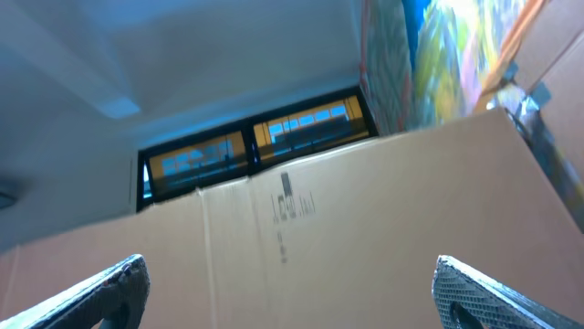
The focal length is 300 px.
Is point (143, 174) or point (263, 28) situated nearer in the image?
point (263, 28)

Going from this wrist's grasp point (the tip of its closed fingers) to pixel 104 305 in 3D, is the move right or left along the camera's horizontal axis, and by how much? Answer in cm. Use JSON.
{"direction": "left", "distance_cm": 4.6}

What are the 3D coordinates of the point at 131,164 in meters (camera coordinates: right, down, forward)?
(-1.464, 0.009, 2.739)

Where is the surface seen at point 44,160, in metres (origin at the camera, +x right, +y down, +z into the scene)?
(-2.247, -0.025, 2.686)

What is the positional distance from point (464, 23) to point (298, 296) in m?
0.90

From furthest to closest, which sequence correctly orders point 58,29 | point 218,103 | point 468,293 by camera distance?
point 218,103, point 58,29, point 468,293

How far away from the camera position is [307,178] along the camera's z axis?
76.3 cm

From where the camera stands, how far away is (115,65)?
6.832 ft

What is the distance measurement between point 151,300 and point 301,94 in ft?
7.05

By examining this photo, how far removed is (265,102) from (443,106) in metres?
1.71

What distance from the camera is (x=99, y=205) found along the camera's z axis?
2651mm

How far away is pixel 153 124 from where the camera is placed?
2594mm

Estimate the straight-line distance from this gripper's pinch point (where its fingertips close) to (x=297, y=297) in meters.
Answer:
0.63

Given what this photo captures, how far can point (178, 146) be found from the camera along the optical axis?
277.7 cm

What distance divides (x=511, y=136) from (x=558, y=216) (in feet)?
0.62

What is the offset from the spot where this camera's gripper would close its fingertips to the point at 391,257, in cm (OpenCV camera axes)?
(22.6, 17.2, 55.4)

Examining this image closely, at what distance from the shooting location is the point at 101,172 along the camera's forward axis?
276.7 centimetres

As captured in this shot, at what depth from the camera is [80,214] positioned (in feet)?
8.72

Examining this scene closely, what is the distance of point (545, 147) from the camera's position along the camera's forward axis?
26.61 inches

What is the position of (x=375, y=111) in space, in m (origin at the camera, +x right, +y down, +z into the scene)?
(0.687, -0.407, 2.360)

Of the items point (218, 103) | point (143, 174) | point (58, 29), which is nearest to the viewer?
point (58, 29)

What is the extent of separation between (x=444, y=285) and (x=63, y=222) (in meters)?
3.37

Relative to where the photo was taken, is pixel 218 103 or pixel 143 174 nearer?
pixel 218 103

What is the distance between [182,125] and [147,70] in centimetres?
60.8

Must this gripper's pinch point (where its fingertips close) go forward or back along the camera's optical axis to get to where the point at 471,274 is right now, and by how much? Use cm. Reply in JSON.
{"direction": "back", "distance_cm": 1.8}

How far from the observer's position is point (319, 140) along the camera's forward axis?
101.02 inches

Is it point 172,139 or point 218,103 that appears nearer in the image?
point 218,103
